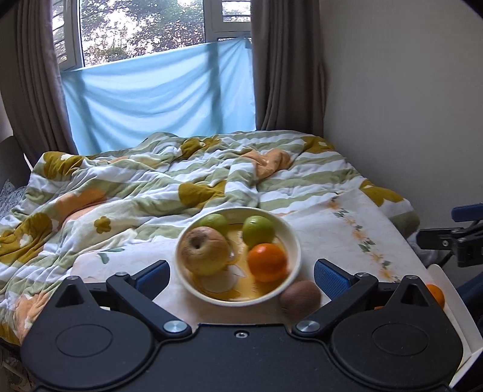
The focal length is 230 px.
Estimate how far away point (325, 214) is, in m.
0.431
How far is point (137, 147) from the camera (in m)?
1.115
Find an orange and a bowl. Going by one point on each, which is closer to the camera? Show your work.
Orange: pixel (267, 260), depth ≈ 29.1 cm
Bowl: pixel (235, 214), depth ≈ 40.0 cm
Compare the depths: 29.1 < 40.0
Closer: orange
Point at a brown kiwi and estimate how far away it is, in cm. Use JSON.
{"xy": [301, 298], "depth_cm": 25.5}
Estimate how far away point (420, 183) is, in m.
0.676
